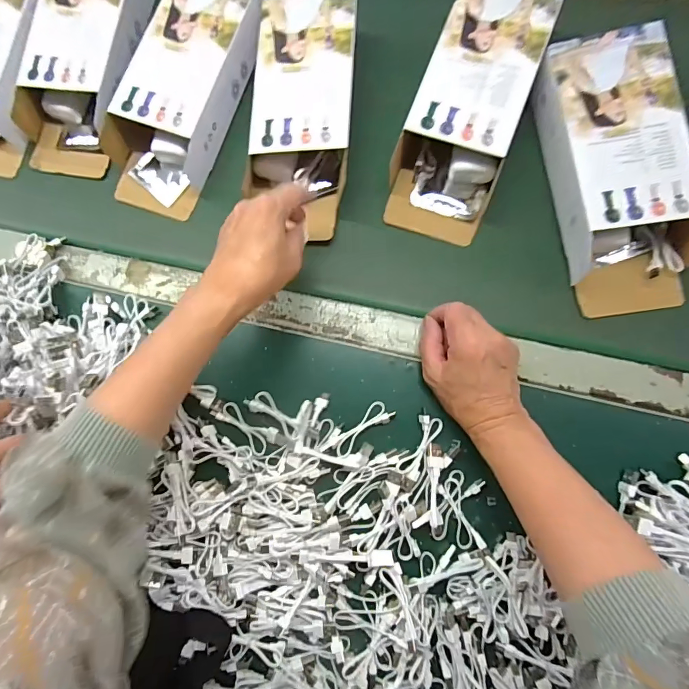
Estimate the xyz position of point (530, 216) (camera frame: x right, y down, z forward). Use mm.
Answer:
(185, -125, 453)

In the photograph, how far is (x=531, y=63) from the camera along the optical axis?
430 millimetres

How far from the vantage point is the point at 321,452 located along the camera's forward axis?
0.376 metres

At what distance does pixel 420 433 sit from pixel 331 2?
1.443 ft

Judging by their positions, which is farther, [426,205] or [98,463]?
[426,205]

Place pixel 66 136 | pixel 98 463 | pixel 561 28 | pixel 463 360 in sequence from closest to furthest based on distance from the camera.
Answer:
pixel 98 463, pixel 463 360, pixel 66 136, pixel 561 28

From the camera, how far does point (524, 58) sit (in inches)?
16.97

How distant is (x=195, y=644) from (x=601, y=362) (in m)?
0.453

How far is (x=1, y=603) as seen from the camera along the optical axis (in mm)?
178

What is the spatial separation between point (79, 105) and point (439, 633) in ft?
2.161

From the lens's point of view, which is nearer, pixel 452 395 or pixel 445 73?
pixel 452 395

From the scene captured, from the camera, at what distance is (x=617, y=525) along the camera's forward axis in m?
0.283

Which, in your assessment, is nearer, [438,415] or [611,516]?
[611,516]

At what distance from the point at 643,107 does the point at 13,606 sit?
59.5 cm

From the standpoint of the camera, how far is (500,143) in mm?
414

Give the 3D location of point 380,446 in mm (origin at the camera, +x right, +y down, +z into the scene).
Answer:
(32, 100, 386)

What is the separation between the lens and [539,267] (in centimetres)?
45.1

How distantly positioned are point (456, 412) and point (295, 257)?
0.195 meters

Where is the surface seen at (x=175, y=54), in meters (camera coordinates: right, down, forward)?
(-0.178, -0.297, 0.436)

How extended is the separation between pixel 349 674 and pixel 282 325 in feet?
1.063

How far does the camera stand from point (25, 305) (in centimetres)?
37.8

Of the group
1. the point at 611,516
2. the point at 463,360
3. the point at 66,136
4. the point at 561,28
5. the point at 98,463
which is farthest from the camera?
the point at 561,28

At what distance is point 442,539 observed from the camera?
0.367 metres
